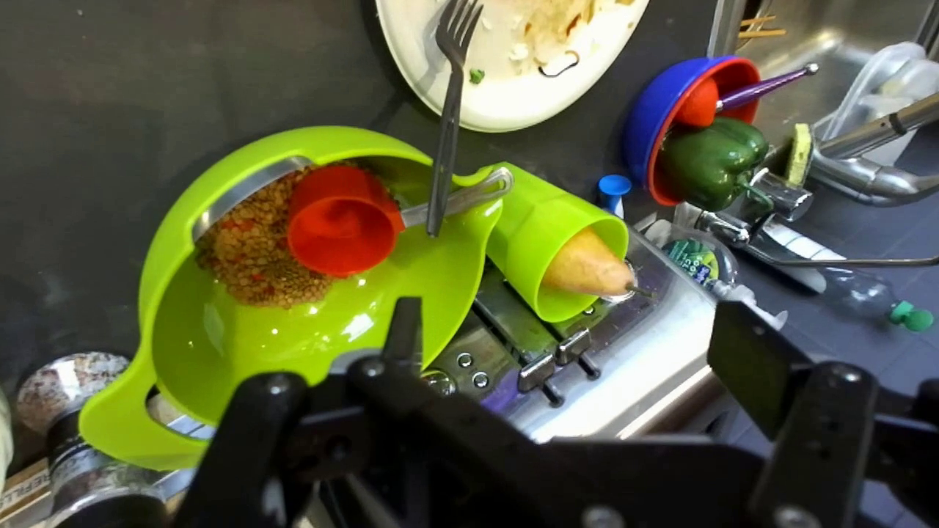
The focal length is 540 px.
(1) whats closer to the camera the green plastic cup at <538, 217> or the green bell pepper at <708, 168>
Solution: green plastic cup
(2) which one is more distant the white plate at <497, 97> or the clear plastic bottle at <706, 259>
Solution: clear plastic bottle
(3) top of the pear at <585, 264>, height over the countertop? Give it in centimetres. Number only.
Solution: 13.8
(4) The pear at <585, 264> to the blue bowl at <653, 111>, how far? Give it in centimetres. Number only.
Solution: 18.5
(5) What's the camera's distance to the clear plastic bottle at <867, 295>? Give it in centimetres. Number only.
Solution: 68.1
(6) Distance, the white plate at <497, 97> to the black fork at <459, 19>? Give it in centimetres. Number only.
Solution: 6.4
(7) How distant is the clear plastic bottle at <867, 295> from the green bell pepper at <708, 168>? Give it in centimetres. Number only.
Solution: 38.8
